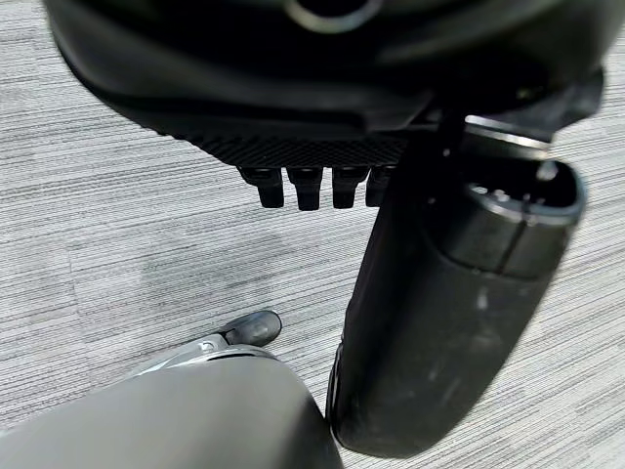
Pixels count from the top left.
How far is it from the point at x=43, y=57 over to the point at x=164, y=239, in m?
0.453 m or so.
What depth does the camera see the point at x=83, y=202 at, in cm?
Approximately 55.5 cm.
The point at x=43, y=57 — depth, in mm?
583 mm, roughly.
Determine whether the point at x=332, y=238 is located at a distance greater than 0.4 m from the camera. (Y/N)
Y.
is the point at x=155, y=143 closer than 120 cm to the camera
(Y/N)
Y.
